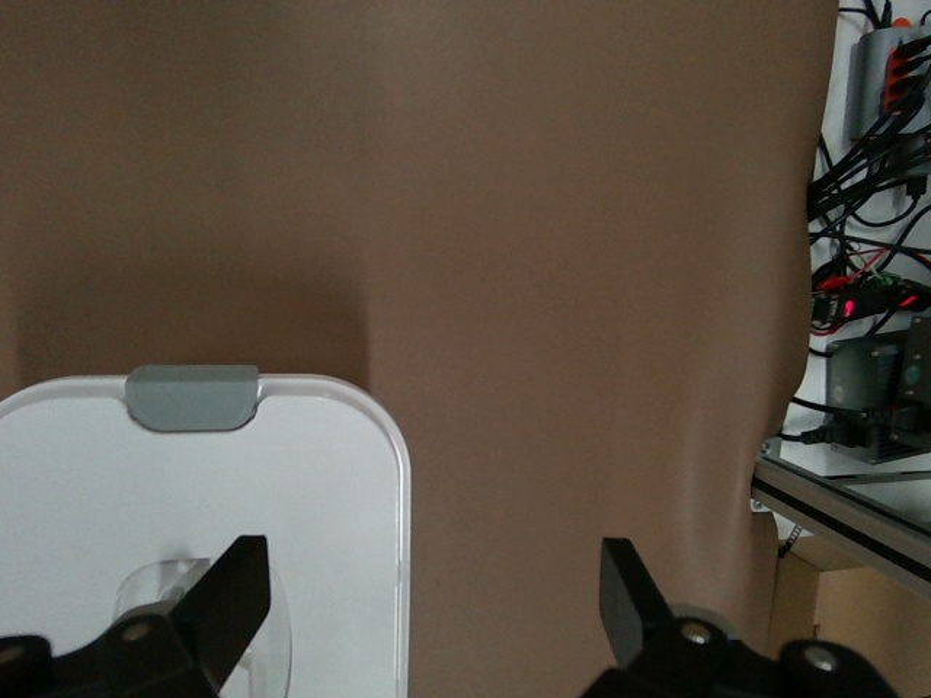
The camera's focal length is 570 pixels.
<question>Robot, is the grey clip under 6 in from your finger tips?</question>
<answer>nope</answer>
<question>Looking at the image, is the white lid situated on the gripper's left or right?</question>
<answer>left</answer>
<question>What is the forward (approach-axis) distance from the jaw tips to the white lid (inches)? Digits only.</question>
<answer>5.3</answer>
